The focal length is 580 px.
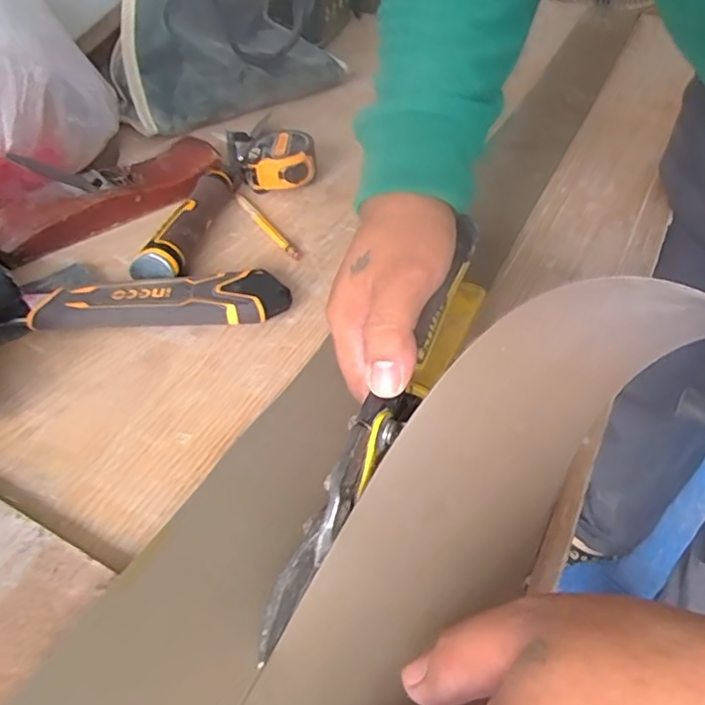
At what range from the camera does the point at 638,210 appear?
513mm

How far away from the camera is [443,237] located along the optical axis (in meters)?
0.29

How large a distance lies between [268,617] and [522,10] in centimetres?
33.8

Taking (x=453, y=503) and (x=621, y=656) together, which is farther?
(x=453, y=503)

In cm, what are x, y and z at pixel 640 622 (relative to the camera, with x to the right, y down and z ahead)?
(8.3, 7.8, 16.7)

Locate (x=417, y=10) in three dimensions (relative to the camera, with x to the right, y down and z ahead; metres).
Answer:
(0.036, -0.189, 0.311)

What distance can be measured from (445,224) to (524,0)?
0.14 m

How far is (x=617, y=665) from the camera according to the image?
15.9cm

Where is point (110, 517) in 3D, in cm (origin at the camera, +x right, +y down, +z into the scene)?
(-12.4, 8.4, 30.7)

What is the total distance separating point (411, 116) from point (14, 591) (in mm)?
297

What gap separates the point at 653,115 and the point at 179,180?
55.5 centimetres

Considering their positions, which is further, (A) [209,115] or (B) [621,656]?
(A) [209,115]

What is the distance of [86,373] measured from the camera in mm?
376

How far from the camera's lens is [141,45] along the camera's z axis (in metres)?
0.54

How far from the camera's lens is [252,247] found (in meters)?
0.48

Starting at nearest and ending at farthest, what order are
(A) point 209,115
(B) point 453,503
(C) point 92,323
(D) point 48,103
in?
(B) point 453,503, (C) point 92,323, (D) point 48,103, (A) point 209,115

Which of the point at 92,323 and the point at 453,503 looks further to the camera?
the point at 92,323

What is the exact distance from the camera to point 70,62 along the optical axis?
15.22 inches

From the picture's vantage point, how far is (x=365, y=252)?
0.28 m

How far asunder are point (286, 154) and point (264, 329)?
0.19 meters

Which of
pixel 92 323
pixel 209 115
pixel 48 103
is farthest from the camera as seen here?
pixel 209 115

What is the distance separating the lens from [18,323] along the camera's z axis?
393mm

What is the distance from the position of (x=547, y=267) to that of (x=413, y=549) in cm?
27.9
